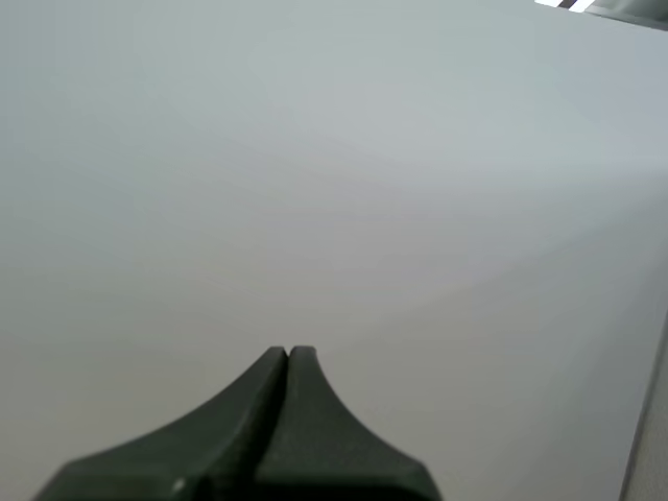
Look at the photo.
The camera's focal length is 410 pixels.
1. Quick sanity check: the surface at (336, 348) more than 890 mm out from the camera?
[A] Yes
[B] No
[B]
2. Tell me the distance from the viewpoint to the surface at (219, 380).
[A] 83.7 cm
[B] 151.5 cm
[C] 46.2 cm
[C]
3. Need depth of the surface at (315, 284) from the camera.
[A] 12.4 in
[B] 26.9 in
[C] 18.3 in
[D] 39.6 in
[C]
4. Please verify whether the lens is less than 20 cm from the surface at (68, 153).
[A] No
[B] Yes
[A]
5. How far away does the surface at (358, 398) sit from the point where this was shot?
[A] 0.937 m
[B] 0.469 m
[B]
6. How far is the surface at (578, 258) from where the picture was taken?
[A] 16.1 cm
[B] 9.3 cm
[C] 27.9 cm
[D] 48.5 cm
[D]
